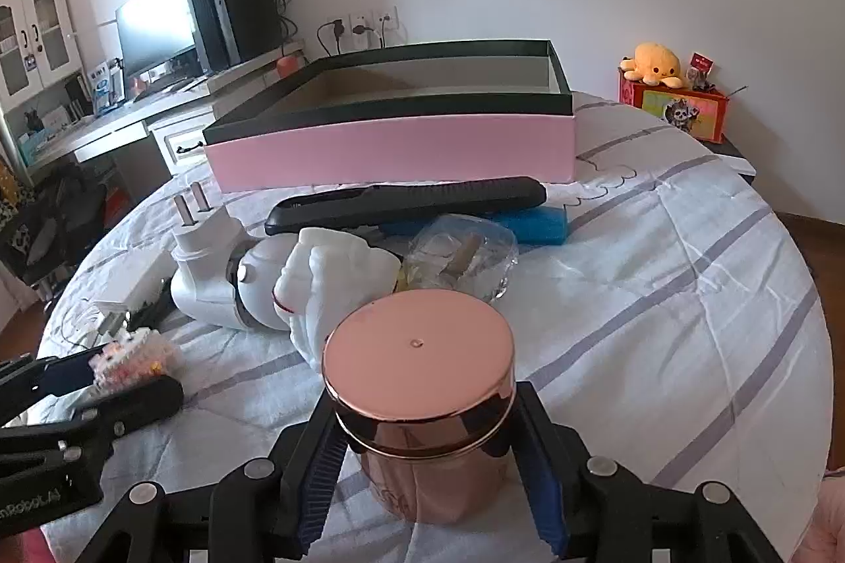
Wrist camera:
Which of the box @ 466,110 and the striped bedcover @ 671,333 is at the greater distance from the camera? The box
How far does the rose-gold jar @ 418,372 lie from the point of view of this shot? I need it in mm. 88 millimeters
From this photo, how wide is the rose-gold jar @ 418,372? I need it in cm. 4 centimeters
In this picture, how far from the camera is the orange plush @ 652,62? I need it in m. 0.88 meters
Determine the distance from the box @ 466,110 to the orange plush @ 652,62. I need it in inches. 41 inches
